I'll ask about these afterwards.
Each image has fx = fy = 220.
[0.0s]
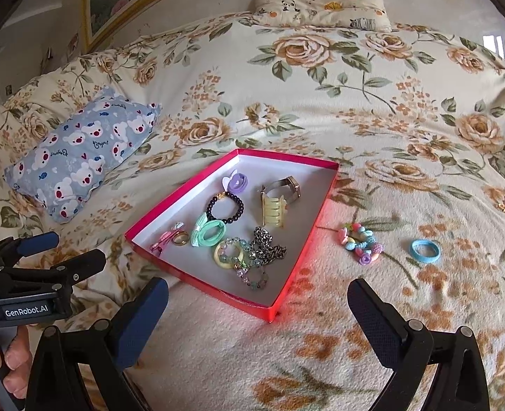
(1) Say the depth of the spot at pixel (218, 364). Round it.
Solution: Roughly 14 centimetres.
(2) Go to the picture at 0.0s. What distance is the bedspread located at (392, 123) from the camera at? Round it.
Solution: 46 centimetres, roughly.
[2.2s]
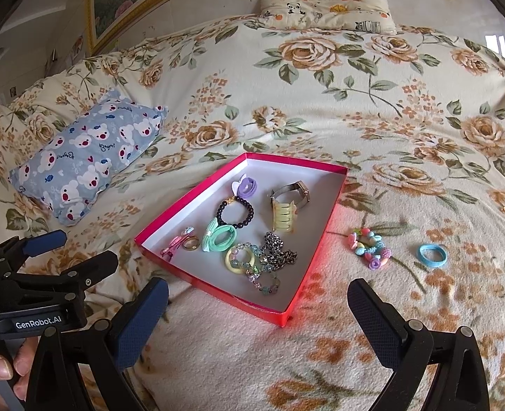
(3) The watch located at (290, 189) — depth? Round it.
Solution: Roughly 34 centimetres.
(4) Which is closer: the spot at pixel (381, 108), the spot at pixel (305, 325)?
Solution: The spot at pixel (305, 325).
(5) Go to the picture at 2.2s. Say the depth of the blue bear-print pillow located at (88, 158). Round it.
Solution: Depth: 48 centimetres.
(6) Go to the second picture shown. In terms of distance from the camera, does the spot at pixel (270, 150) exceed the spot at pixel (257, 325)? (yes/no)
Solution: Yes.
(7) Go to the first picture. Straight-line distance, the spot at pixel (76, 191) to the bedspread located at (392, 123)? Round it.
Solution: About 89 centimetres apart.
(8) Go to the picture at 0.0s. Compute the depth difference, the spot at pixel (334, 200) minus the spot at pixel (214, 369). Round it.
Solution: 17 centimetres, approximately.
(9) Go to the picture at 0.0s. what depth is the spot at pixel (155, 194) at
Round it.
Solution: It's about 40 centimetres away.
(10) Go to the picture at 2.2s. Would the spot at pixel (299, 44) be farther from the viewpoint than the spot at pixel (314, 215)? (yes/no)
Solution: Yes.
